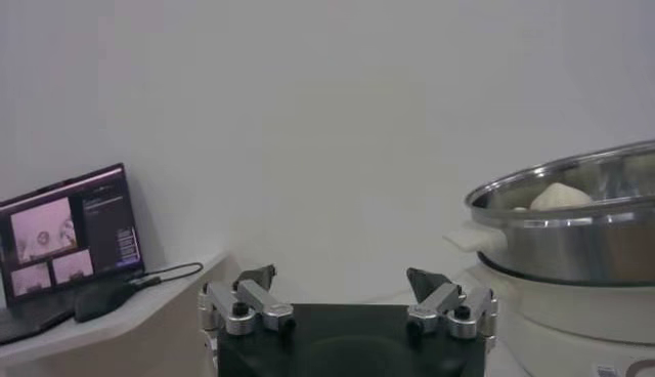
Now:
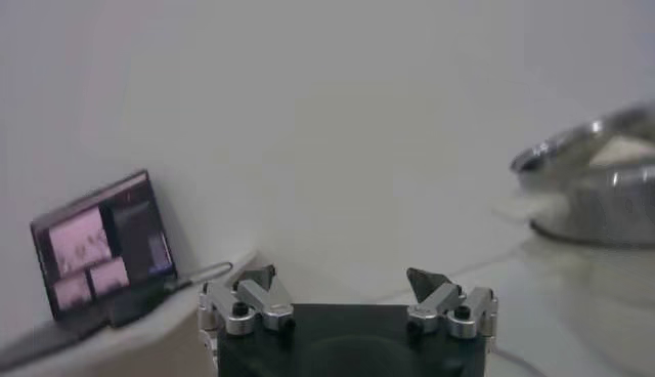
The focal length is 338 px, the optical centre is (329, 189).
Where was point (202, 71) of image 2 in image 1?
[189, 73]
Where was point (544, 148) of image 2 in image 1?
[496, 185]
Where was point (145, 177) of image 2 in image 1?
[121, 172]
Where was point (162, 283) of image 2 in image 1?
[129, 278]
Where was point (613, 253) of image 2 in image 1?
[538, 285]
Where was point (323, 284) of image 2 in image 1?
[289, 290]
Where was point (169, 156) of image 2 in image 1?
[147, 152]
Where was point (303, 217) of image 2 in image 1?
[275, 224]
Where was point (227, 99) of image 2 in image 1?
[212, 104]
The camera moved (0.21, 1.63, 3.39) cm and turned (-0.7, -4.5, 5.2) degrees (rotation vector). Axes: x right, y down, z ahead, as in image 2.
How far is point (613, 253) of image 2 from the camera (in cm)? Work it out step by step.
Match in image 1: (538, 285)
Lens distortion: small
With the camera's turn undone = (538, 285) rotated by (0.7, 4.5, -5.2) degrees = (584, 264)
Parallax in x = 584 − 613 = -29 px
Pixels from centre = 584 − 329 = 255 px
Depth = (focal length × move right − pixels from centre × move ahead) ÷ parallax = (338 × 0.21 − 255 × 3.39) ÷ (-29) = (70.98 − 864.45) ÷ (-29) = -793.47 ÷ (-29) = 27.4 cm
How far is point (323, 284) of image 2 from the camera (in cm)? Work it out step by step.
Match in image 1: (289, 290)
Lens distortion: small
With the camera's turn undone = (289, 290) rotated by (0.7, 4.5, -5.2) degrees = (325, 287)
Parallax in y = 287 − 284 = 3 px, too small to triangulate
Depth by eye ≈ 72.6 cm
